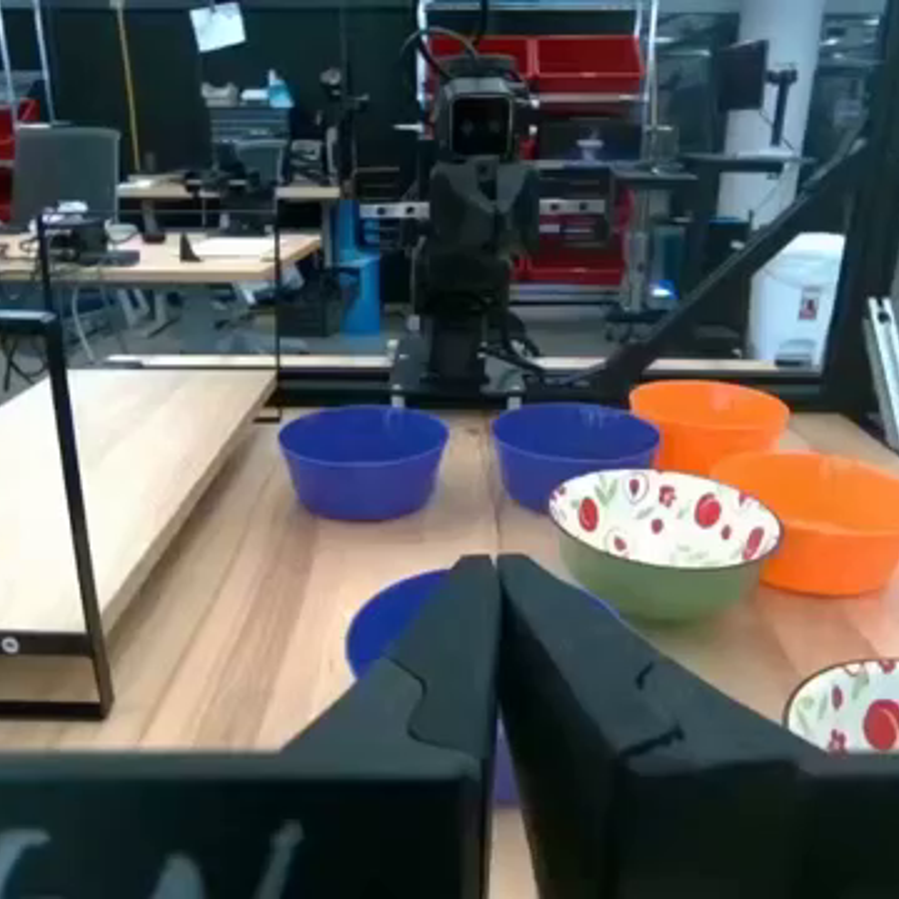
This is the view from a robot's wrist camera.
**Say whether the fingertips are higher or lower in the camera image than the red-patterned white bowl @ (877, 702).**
higher

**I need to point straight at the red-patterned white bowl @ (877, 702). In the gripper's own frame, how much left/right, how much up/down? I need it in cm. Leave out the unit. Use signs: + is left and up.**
(-16.1, -13.6)

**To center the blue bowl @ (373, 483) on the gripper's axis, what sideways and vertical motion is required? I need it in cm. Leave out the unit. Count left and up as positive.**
(+4.6, -13.8)

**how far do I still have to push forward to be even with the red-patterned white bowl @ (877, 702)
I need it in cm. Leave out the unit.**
16.0

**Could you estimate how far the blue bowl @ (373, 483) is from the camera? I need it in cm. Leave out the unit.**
52.7

